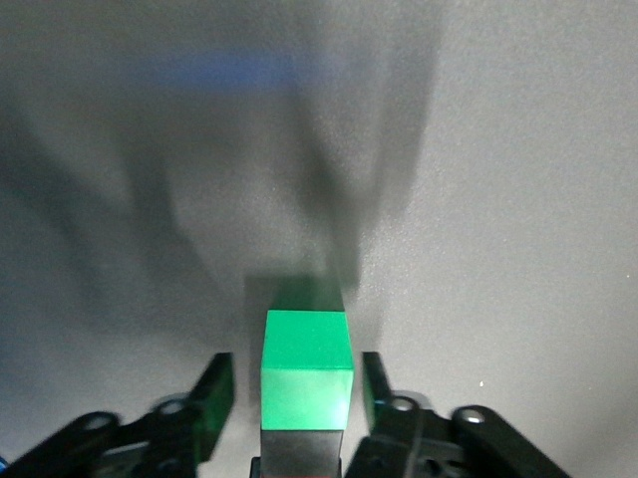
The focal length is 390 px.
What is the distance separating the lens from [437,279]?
163 mm

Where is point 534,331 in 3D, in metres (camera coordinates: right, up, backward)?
(0.103, -0.043, -0.186)

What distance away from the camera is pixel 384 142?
0.410 ft

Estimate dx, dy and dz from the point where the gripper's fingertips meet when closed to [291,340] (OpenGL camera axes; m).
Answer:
(-0.001, 0.026, 0.019)

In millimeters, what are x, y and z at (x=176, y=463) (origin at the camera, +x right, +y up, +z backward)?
(-32, -49, -86)

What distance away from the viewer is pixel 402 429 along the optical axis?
10.3 centimetres

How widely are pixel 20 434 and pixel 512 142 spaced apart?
291 mm

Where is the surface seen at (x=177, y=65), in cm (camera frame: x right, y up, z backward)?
(-4.1, 5.0, -10.8)

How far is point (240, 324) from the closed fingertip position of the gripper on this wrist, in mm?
38

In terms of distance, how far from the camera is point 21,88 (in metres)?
0.109

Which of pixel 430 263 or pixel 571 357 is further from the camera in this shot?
pixel 571 357

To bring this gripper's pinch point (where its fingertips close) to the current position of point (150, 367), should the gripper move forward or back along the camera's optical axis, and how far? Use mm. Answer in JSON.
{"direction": "forward", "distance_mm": 25}

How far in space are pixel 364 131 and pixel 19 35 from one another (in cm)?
9.8

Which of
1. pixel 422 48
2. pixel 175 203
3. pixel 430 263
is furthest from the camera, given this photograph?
pixel 430 263

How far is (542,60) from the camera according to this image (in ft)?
0.365

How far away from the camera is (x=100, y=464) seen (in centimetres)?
10.1

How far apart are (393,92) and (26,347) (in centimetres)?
19.2

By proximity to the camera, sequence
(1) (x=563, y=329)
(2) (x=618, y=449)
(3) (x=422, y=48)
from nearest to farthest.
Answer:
(3) (x=422, y=48) → (1) (x=563, y=329) → (2) (x=618, y=449)

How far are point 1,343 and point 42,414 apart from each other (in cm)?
6.1

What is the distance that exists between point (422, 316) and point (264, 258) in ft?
0.254

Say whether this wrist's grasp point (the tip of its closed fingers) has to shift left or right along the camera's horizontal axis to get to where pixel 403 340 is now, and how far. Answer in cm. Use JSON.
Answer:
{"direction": "right", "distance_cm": 4.9}

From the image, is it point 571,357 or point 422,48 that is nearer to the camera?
point 422,48

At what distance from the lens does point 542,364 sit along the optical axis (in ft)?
0.666

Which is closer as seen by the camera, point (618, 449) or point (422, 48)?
point (422, 48)

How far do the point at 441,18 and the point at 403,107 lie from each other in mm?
25

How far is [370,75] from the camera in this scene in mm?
112

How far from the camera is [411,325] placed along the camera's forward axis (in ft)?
0.587
